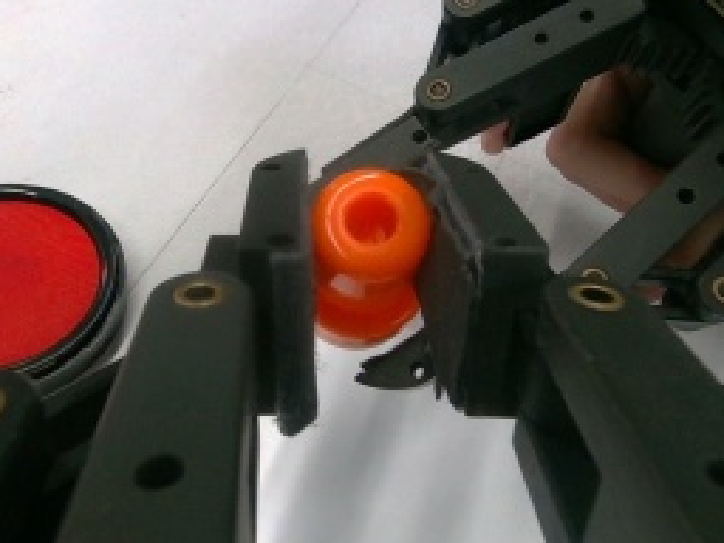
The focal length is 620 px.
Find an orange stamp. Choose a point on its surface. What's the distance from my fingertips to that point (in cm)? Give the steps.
Where the fingertips would meet: pixel (349, 236), depth ≈ 10.8 cm
Orange stamp: pixel (369, 224), depth ≈ 10.4 cm
Ahead = object depth − fingertip depth = 10.4 − 10.8 = -0.4 cm
Right of the fingertips ≈ 0.3 cm
Down from the fingertips ≈ -0.2 cm
Distance = √(ahead² + right² + down²) = √((-0.4)² + 0.3² + (-0.2)²) = 0.5 cm
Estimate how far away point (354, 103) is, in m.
0.258
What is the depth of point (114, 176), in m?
0.214
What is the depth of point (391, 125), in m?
0.136
